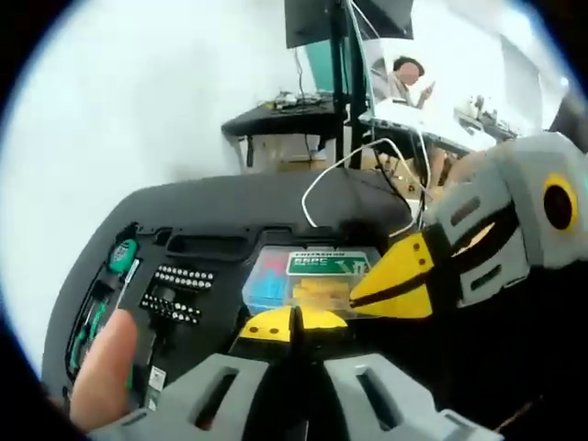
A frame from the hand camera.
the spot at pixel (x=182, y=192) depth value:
344 mm.
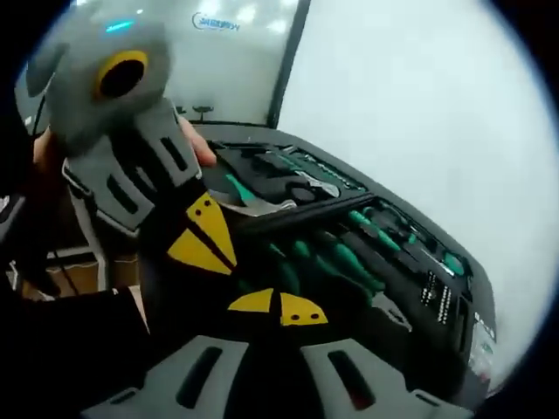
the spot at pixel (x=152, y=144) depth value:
89 mm.
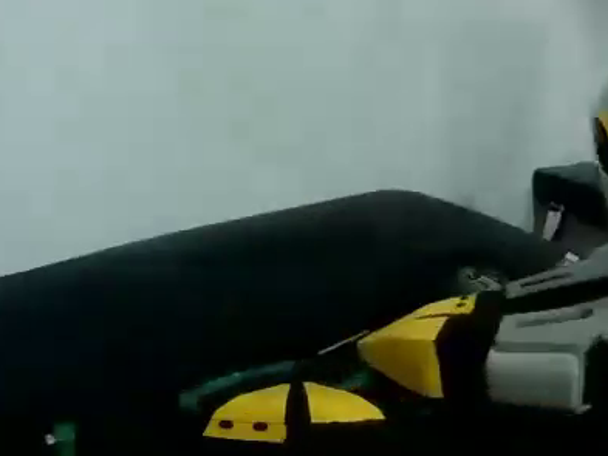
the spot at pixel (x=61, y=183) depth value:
290 mm.
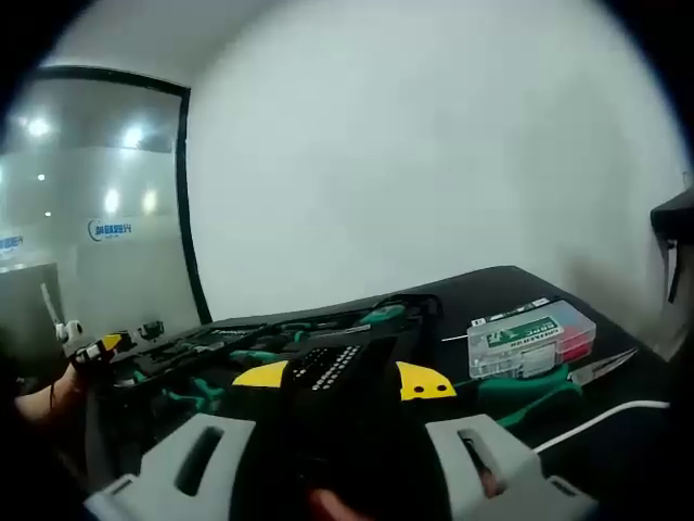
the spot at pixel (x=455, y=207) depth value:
509 mm.
